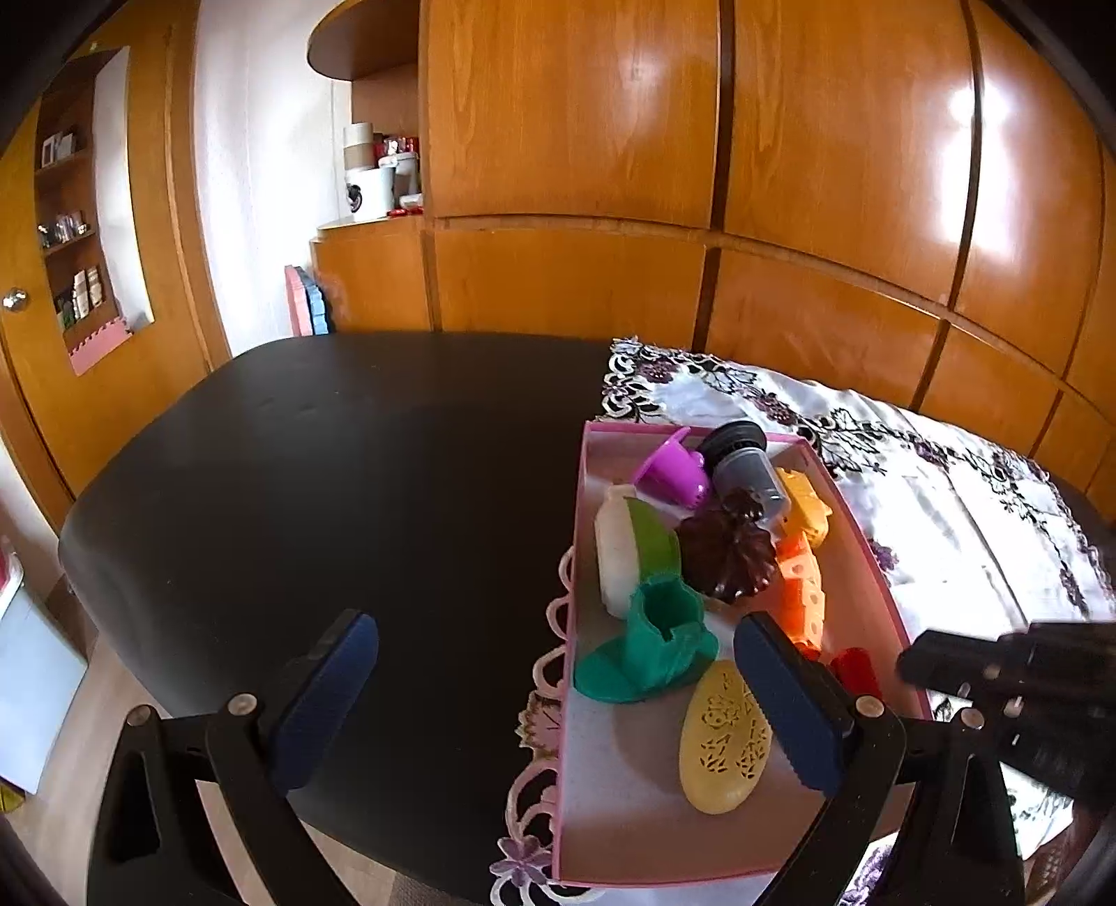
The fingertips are 9 centimeters off the table.
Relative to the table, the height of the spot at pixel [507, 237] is 13 centimeters.
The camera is 21 centimeters above the table.
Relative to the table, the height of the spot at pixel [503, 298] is 4 centimeters.
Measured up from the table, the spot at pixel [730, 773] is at 3 centimeters.
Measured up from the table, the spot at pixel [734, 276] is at 10 centimeters.
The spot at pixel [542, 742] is 0 centimeters above the table.
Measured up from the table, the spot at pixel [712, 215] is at 18 centimeters.
